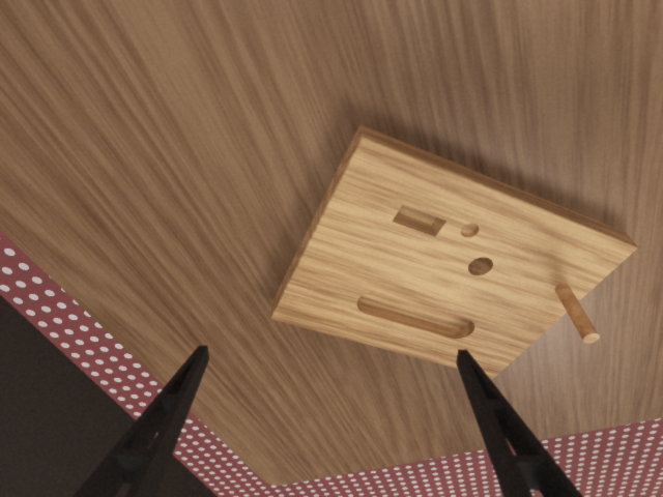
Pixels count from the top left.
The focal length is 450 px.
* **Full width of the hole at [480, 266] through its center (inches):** 0.4
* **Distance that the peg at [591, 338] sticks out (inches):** 1.2
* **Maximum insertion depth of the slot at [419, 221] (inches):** 0.3
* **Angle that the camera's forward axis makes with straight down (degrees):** 39
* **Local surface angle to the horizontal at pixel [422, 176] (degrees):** 0
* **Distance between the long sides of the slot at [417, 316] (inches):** 0.6
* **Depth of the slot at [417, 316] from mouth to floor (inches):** 0.3
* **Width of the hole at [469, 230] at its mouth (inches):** 0.3
